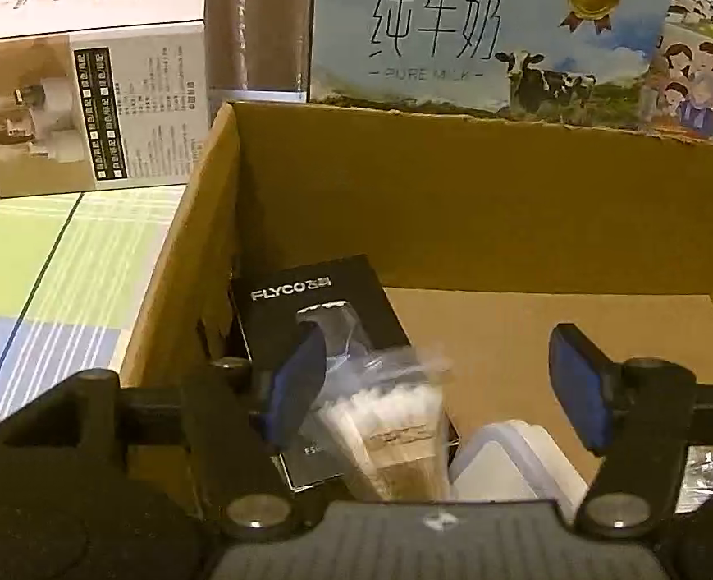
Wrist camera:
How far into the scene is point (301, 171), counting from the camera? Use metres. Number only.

0.321

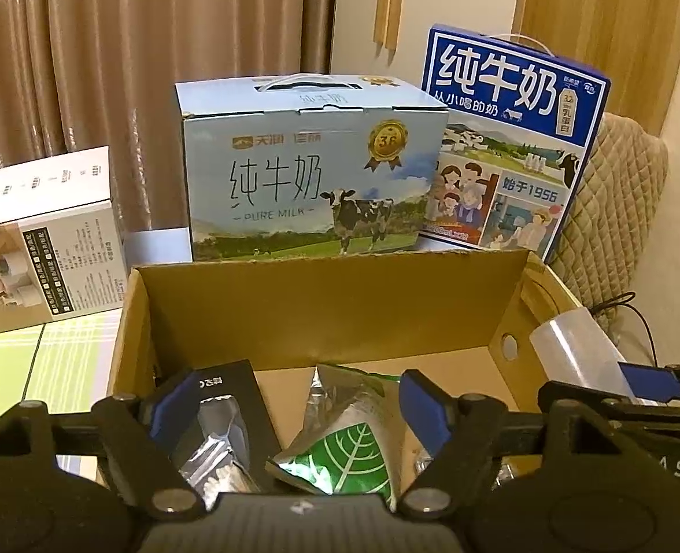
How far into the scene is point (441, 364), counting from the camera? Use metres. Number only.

0.415

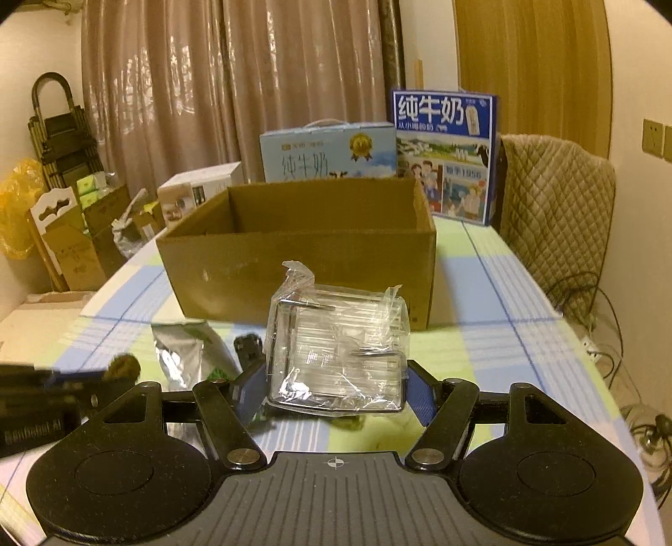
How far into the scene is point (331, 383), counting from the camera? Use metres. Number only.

0.127

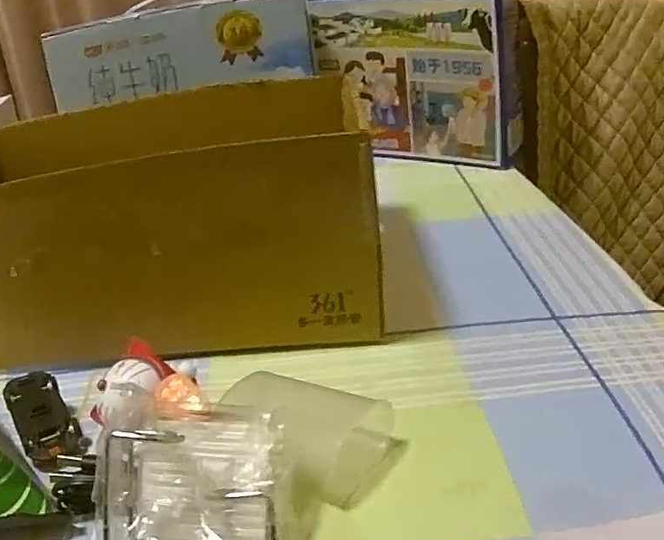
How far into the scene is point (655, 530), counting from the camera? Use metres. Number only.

0.238

